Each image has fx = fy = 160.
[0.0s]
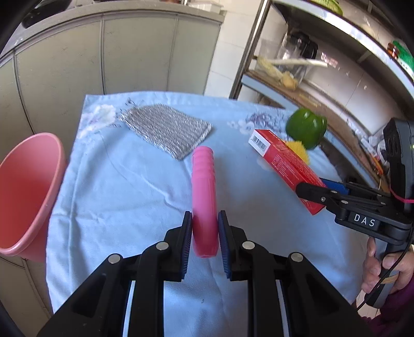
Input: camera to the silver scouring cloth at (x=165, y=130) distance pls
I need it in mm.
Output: 227
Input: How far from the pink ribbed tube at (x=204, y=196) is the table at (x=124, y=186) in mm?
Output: 99
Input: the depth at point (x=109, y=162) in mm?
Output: 182
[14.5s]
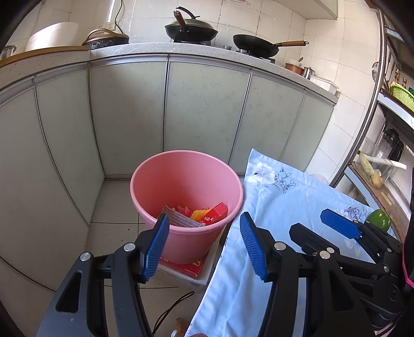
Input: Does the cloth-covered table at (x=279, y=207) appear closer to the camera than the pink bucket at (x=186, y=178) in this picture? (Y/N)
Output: Y.
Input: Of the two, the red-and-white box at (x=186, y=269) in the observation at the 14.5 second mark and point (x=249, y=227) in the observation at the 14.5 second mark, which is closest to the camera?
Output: point (x=249, y=227) in the observation at the 14.5 second mark
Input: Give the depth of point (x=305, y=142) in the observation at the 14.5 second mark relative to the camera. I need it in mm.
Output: 1020
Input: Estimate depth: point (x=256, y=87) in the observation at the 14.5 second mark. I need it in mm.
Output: 696
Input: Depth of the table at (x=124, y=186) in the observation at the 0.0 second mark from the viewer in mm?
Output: 168
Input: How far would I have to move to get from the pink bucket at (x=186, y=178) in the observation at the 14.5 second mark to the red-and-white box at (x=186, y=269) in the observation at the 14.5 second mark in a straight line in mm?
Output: 253
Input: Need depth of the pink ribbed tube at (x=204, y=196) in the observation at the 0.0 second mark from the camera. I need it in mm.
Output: 133
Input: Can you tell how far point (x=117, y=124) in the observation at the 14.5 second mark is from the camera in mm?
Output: 674
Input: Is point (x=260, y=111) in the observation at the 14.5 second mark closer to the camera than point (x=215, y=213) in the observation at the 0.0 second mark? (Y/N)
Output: N.
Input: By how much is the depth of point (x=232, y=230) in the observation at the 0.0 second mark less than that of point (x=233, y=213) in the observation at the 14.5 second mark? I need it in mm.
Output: 170
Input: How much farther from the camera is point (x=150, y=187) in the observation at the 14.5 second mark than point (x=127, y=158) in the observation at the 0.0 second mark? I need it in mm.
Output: 160
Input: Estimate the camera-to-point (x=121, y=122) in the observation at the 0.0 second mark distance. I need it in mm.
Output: 220
